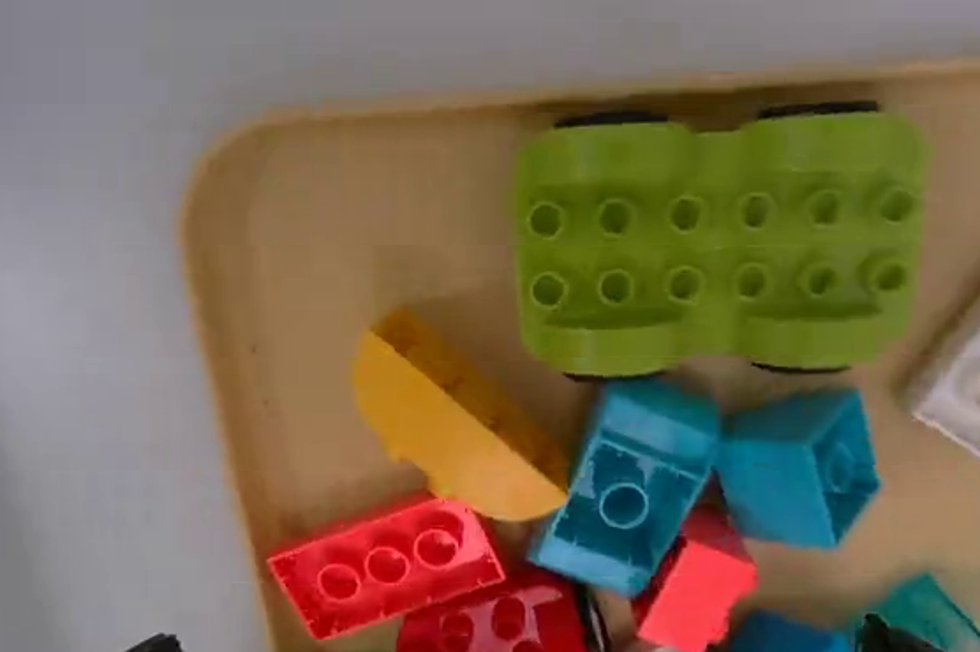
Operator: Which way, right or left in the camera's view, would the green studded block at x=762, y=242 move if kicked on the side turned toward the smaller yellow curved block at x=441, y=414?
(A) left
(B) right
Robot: (B) right
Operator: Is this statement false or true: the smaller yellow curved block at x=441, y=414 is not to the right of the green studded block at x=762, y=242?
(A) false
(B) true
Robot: (B) true
